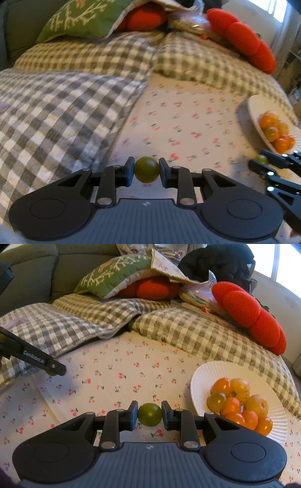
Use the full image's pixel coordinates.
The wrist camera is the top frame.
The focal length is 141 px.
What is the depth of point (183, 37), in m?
0.385
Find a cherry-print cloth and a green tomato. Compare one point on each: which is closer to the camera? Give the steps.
Cherry-print cloth: pixel (188, 120), depth ≈ 25.8 cm
Green tomato: pixel (146, 170), depth ≈ 13.6 cm
Compare the depths: 13.6 < 25.8
Answer: green tomato
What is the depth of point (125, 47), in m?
0.284
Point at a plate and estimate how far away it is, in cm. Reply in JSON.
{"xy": [254, 107], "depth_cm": 25.9}
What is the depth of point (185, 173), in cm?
9.2
